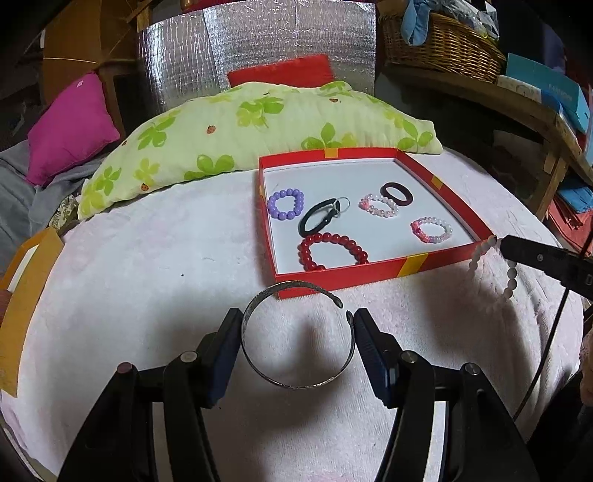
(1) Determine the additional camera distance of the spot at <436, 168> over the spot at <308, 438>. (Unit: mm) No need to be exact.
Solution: 281 mm
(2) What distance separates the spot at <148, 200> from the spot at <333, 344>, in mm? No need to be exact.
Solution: 415 mm
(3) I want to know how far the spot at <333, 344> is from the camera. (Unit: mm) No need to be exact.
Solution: 165 mm
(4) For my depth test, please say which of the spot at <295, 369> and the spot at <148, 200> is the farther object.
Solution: the spot at <148, 200>
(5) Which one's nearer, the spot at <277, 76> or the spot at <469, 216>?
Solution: the spot at <469, 216>
